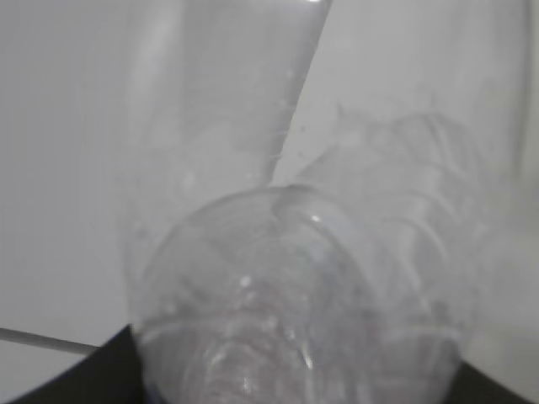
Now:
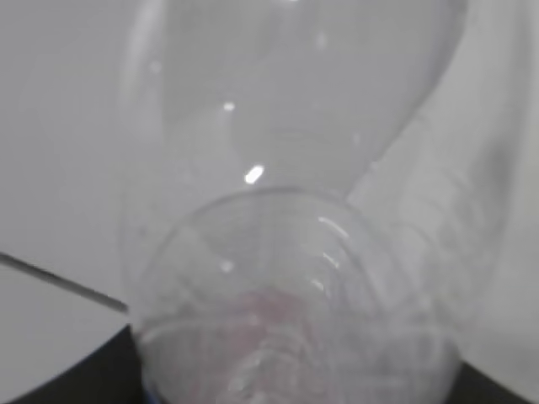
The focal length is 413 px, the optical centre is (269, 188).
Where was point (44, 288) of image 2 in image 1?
out of view
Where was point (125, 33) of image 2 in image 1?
out of view
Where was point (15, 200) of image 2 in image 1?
out of view
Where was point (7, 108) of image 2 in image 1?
out of view
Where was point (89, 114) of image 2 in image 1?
out of view
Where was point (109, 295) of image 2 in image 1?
out of view
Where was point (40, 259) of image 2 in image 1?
out of view
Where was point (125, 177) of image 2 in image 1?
out of view
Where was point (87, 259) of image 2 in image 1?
out of view
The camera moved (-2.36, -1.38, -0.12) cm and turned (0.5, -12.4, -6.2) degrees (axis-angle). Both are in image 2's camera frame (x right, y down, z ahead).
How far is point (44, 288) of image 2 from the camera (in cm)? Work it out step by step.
Match in image 1: out of view, so can't triangulate
Depth: about 32.0 cm
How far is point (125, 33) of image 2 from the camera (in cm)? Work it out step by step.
Match in image 1: out of view, so can't triangulate
Depth: about 32.8 cm
